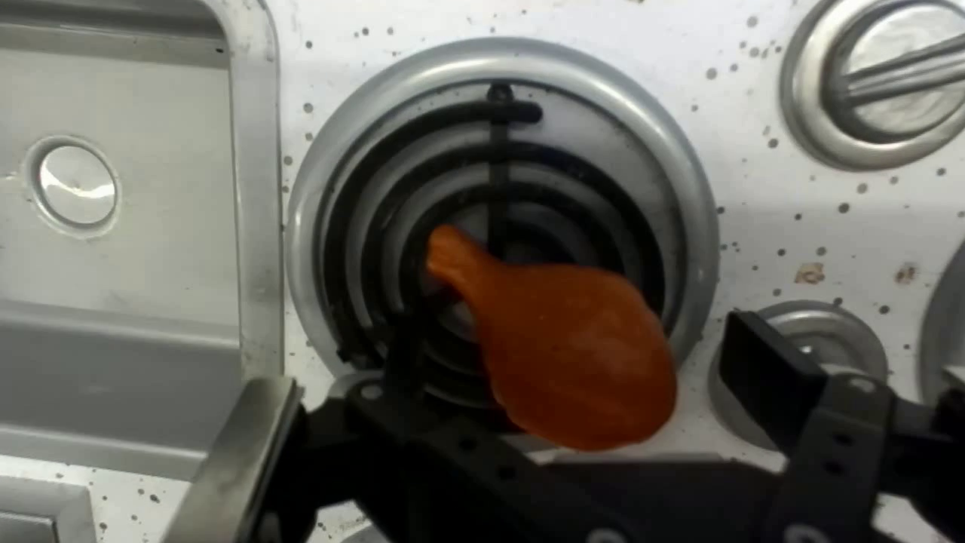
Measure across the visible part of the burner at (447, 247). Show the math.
Real size ≈ 11.9 cm
Endpoints: (298, 308), (687, 150)
Size in pixels = √((687 - 298)² + (308 - 150)²) = 420 px
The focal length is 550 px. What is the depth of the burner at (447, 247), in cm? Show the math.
Distance from the camera = focal length × real size / size in pixels = 550 × 11.9 / 420 = 15.6 cm
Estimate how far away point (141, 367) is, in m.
0.239
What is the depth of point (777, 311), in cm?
15.6
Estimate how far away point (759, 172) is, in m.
0.147
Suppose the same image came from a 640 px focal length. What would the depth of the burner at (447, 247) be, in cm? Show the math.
Distance from the camera = focal length × real size / size in pixels = 640 × 11.9 / 420 = 18.1 cm
